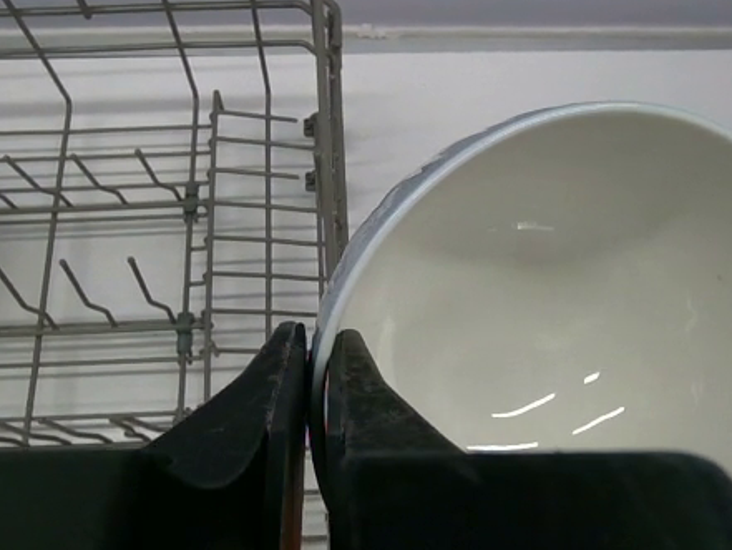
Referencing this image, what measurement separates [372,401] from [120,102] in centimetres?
54.2

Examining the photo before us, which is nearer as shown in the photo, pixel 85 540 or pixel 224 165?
pixel 85 540

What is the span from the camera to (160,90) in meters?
0.571

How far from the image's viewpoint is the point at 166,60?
22.96 inches

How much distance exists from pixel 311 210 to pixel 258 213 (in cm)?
4.4

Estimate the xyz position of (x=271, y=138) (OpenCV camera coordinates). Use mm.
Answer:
(-81, -117, 555)

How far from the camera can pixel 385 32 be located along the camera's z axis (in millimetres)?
617

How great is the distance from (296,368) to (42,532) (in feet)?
0.281

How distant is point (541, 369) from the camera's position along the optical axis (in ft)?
0.572

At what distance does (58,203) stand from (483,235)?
46.1 cm

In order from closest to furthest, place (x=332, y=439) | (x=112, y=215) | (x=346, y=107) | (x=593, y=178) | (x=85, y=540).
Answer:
(x=85, y=540) → (x=332, y=439) → (x=593, y=178) → (x=112, y=215) → (x=346, y=107)

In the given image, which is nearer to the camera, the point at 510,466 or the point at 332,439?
the point at 510,466

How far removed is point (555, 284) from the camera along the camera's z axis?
168 millimetres

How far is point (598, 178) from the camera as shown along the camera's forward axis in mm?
145

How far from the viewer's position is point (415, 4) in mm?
590

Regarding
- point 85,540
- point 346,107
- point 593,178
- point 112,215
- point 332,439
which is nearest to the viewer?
point 85,540

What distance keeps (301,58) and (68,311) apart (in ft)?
0.986

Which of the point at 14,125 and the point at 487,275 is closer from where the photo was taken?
the point at 487,275

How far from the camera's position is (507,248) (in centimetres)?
16.1

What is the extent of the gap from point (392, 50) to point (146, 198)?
0.268 meters

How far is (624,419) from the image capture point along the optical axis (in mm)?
170

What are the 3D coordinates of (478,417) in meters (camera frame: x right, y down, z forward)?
(0.030, 0.038, 0.173)

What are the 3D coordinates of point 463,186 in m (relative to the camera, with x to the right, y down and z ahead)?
(0.021, -0.019, 0.142)
